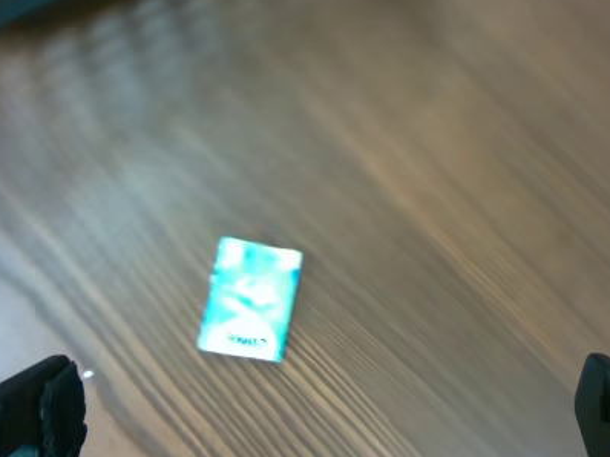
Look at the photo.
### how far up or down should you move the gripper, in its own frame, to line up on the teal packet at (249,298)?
12.4 cm down.

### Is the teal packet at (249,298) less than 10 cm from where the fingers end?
No.

